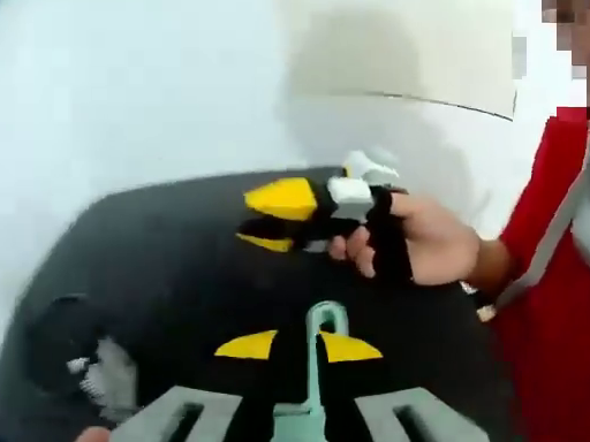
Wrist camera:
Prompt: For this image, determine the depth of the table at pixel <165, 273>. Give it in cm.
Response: Looks like 26.9 cm.

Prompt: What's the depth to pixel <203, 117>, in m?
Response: It's about 0.423 m away.

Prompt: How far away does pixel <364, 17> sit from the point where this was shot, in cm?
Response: The camera is 31.1 cm from pixel <364, 17>.

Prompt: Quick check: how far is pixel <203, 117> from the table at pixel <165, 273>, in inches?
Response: roughly 12.1 in

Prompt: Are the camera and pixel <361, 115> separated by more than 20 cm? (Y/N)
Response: Y

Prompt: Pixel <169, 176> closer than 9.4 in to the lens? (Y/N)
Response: N

